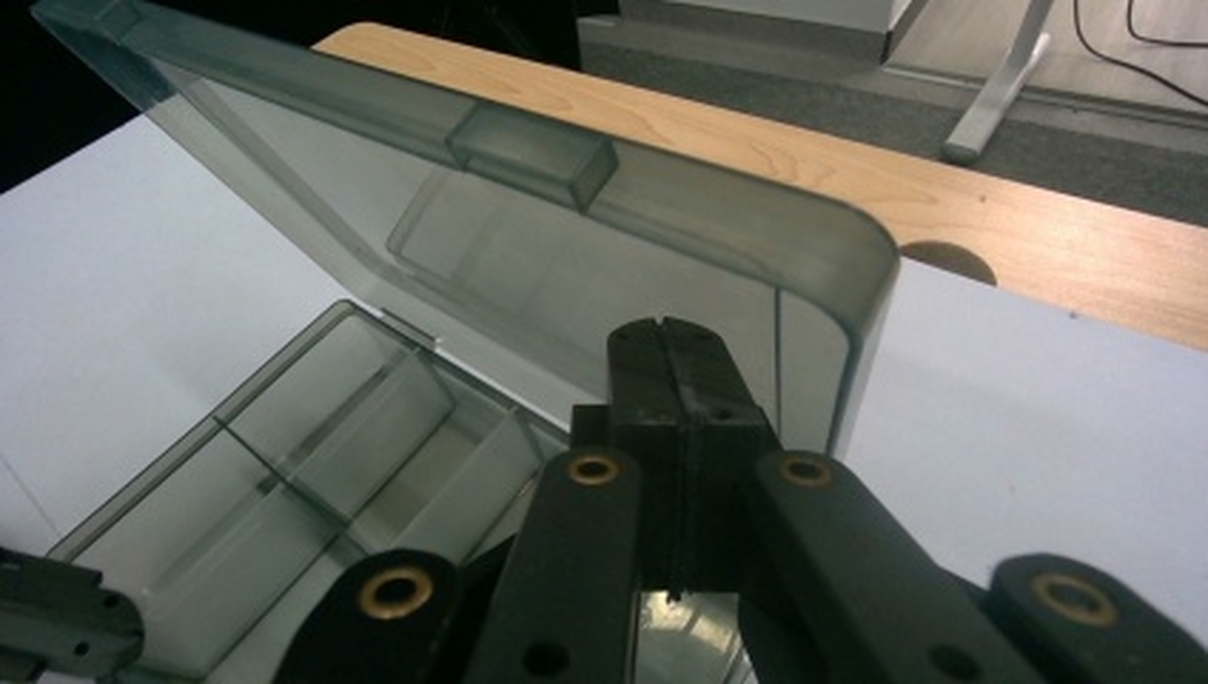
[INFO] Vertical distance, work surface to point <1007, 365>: 0cm
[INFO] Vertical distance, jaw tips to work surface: 12cm
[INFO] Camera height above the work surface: 21cm
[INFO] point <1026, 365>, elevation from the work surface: 0cm
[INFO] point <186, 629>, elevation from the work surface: 3cm
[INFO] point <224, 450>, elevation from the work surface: 3cm
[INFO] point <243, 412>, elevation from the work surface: 4cm
